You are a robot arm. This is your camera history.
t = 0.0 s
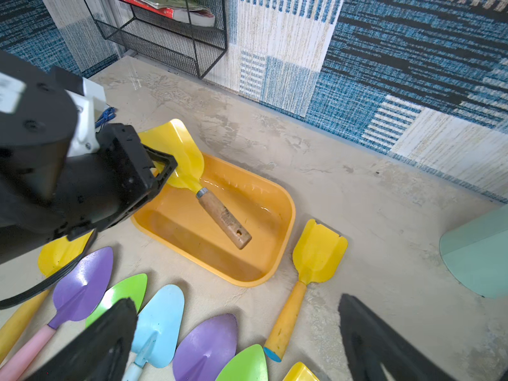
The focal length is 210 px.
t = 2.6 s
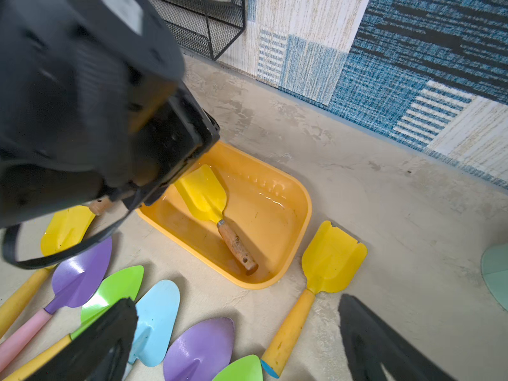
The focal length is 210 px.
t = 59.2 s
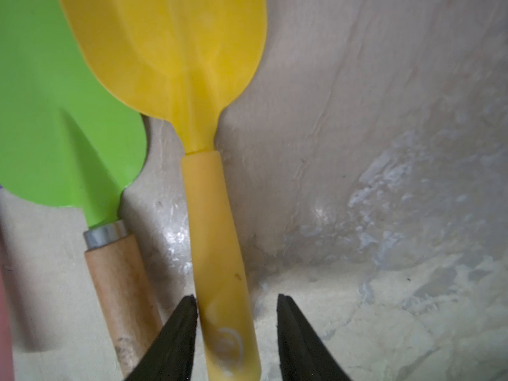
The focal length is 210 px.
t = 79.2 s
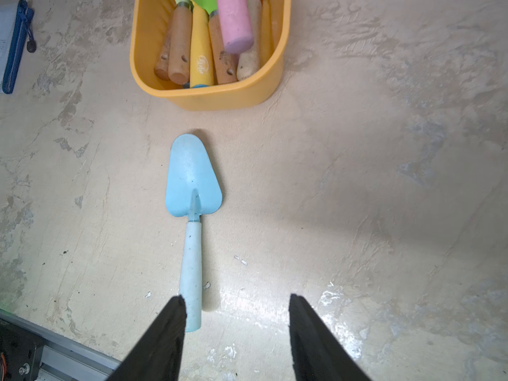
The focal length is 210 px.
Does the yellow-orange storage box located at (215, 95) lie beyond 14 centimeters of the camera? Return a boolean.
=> True
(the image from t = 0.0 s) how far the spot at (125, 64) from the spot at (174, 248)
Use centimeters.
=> Approx. 63.4 centimeters
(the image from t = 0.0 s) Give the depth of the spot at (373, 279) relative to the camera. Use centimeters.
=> Approx. 37.5 centimeters
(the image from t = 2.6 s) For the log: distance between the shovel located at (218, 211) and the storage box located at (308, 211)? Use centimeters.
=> Approx. 14.2 centimeters
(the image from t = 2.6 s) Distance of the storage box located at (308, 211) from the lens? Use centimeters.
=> Approx. 31.7 centimeters
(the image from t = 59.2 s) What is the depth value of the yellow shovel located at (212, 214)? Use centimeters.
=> Approx. 8.6 centimeters
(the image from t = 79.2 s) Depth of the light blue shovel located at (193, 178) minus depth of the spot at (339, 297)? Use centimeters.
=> Approx. 3.6 centimeters
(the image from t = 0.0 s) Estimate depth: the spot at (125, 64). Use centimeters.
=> Approx. 63.7 centimeters
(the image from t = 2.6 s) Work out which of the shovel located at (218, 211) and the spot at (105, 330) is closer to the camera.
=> The spot at (105, 330)
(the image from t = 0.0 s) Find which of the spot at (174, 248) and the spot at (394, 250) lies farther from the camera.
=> The spot at (394, 250)
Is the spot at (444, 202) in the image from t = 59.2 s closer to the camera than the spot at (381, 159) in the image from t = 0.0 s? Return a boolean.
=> True
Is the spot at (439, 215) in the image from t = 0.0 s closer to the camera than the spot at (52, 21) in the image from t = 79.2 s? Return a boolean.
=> False
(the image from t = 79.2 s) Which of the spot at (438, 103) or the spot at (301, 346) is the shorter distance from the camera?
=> The spot at (301, 346)
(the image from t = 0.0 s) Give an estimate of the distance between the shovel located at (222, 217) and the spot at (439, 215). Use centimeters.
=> Approx. 44.2 centimeters
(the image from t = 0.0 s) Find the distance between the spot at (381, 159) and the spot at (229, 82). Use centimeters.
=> Approx. 43.6 centimeters
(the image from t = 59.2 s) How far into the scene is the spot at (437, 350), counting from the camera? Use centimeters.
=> Approx. 13.5 centimeters
